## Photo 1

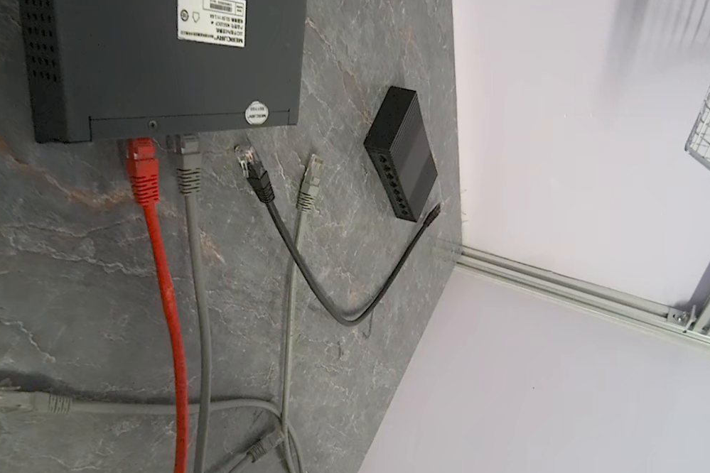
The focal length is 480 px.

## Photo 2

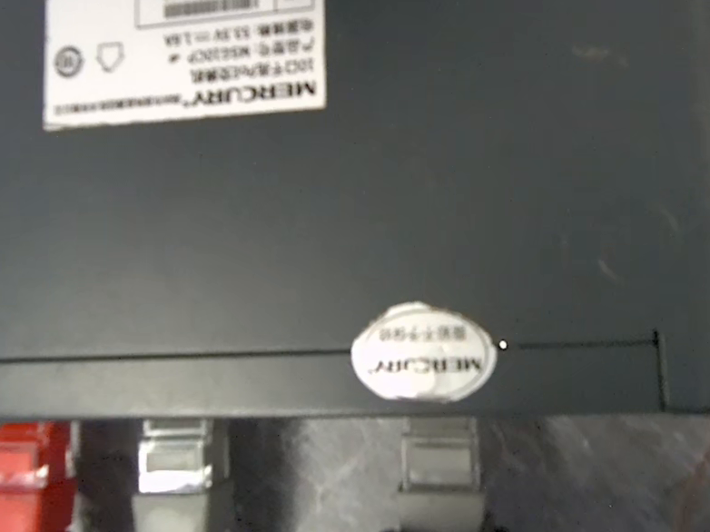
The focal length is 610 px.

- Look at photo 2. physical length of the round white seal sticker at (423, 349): 21 mm
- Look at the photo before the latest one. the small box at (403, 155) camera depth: 477 mm
